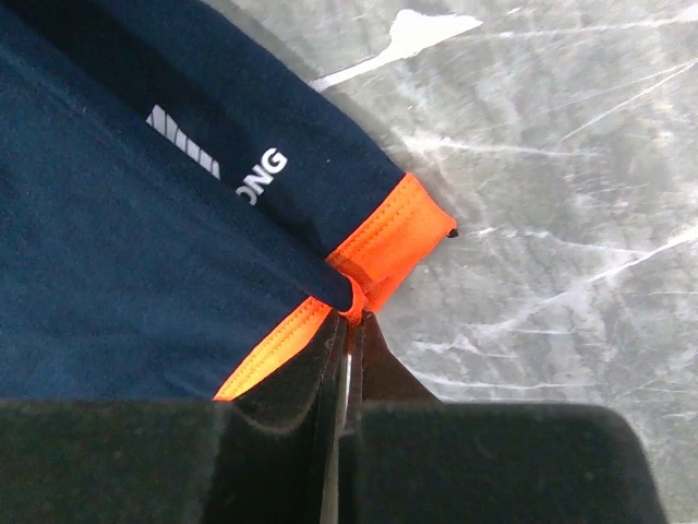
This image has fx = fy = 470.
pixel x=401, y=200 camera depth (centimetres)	13
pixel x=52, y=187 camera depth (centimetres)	15
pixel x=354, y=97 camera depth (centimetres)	13
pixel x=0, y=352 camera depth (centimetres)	18
